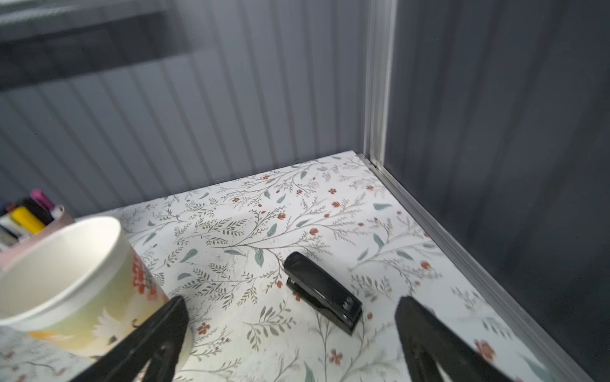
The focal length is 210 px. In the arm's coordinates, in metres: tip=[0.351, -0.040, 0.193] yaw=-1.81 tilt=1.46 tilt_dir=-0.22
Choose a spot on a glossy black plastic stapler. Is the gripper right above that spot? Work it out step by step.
Glossy black plastic stapler: at (321, 293)
Going straight down, the gripper lands: below the picture
Gap right in the picture ≈ 0.008 m
Gap up in the picture ≈ 0.091 m
Picture right, in the arm's axes = (cos(yaw), sin(yaw)) = (cos(-1.81), sin(-1.81)) = (-0.237, -0.972)
Picture up, in the arm's axes = (-sin(yaw), cos(yaw)) = (0.972, -0.237)
Move = gap right × picture right + gap up × picture up = 0.008 × (-0.237, -0.972) + 0.091 × (0.972, -0.237) = (0.087, -0.029) m
Goal = tip + move = (0.351, -0.040) + (0.087, -0.029) = (0.438, -0.069) m
Distance to move = √(0.087² + (-0.029)²) = 0.092 m
Lined up (within 0.02 m)? 0.092 ≥ 0.02, so no
